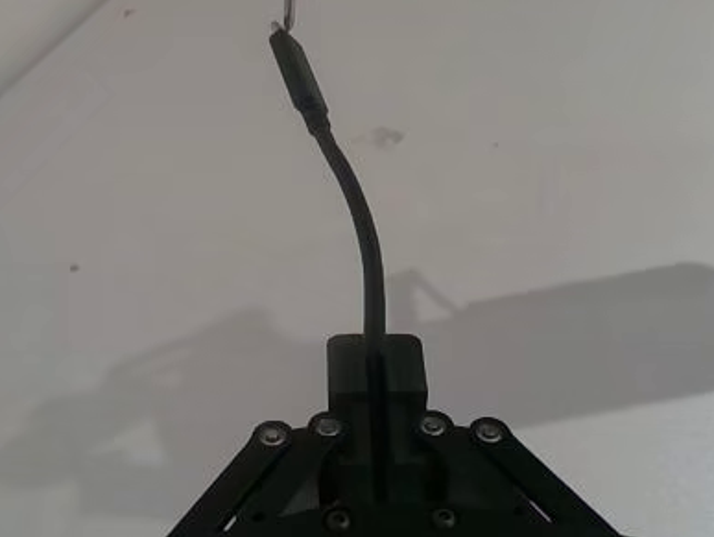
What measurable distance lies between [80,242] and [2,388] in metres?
0.095

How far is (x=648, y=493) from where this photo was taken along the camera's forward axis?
0.251 meters

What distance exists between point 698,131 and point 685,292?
10.9 cm

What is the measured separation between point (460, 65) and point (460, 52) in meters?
0.014

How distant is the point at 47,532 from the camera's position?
11.04 inches

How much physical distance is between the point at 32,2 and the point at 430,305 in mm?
408

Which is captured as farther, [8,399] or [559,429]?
[8,399]

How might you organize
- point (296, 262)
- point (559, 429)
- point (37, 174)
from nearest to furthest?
point (559, 429) < point (296, 262) < point (37, 174)

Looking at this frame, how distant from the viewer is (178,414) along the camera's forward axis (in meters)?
0.309

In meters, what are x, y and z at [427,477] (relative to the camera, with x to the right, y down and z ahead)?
(0.014, 0.041, 0.143)

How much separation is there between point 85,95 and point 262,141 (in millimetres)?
155

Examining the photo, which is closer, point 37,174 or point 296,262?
point 296,262

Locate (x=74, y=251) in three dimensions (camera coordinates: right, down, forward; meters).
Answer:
(-0.152, -0.009, 0.393)

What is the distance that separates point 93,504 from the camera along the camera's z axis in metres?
0.285

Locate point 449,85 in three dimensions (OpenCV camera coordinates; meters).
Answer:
(0.054, -0.107, 0.436)

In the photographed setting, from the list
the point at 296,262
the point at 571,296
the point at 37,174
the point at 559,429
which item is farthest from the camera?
the point at 37,174

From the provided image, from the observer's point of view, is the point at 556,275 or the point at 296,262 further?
the point at 296,262

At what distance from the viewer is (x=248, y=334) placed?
1.089 ft

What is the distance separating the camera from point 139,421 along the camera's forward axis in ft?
1.016

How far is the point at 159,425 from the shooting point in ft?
1.005

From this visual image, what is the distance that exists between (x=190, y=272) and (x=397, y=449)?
24.1 cm

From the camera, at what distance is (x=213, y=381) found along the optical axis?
318 mm

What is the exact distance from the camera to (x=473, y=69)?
44.3cm
